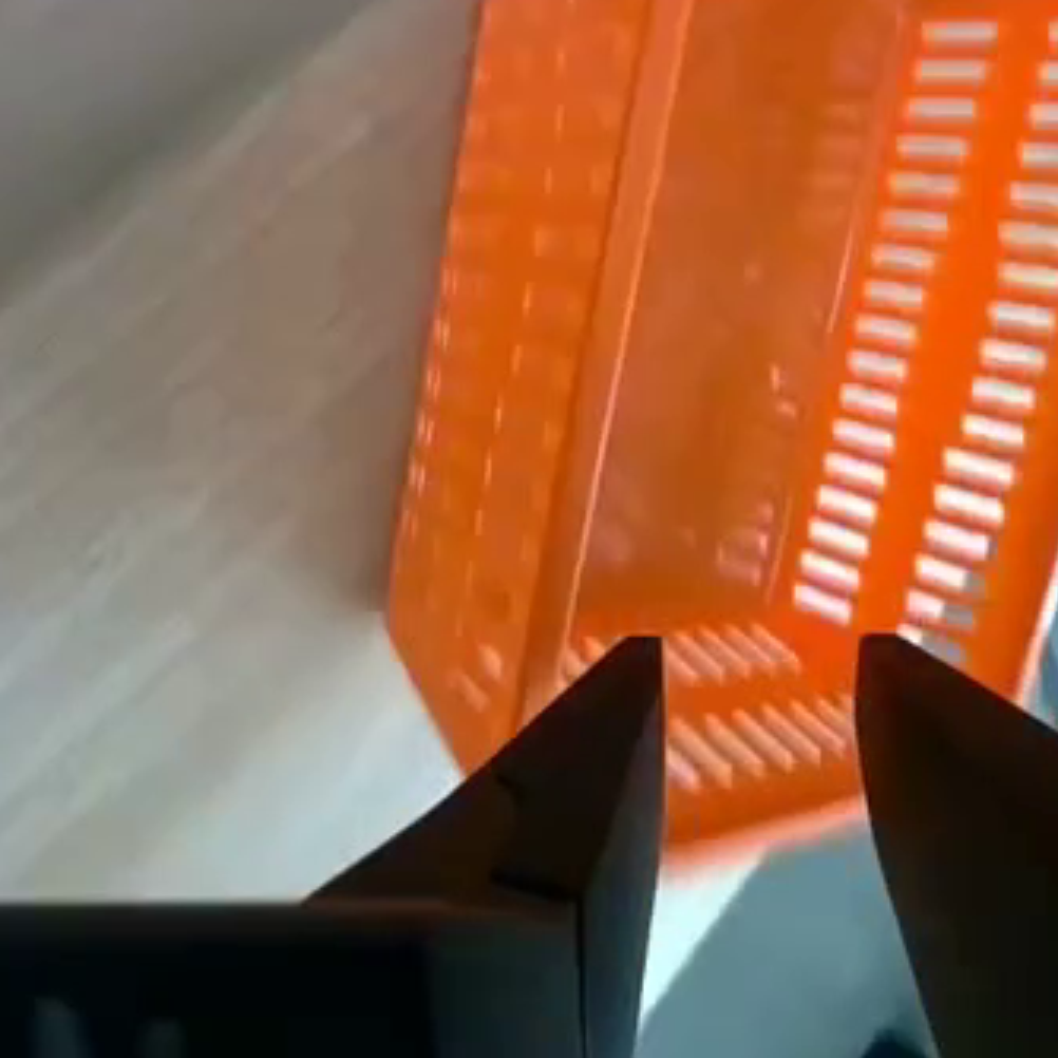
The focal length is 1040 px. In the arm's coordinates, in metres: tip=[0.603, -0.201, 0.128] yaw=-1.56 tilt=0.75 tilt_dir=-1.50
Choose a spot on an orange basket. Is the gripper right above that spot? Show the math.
Orange basket: at (815, 159)
Spot straight below the gripper: (300, 479)
Offset right in the picture ~ 0.121 m
Offset up in the picture ~ 0.057 m
Picture right, in the arm's axes = (cos(yaw), sin(yaw)) = (cos(-1.56), sin(-1.56)) = (0.011, -1.000)
Picture up, in the arm's axes = (-sin(yaw), cos(yaw)) = (1.000, 0.011)
Move = offset right * picture right + offset up * picture up = 0.121 * (0.011, -1.000) + 0.057 * (1.000, 0.011) = (0.058, -0.120) m
Goal = tip + move = (0.603, -0.201) + (0.058, -0.120) = (0.661, -0.321) m
Length of the move = sqrt(0.058**2 + (-0.120)**2) = 0.133 m
Lined up (within 0.02 m)? 0.133 >= 0.02, so no
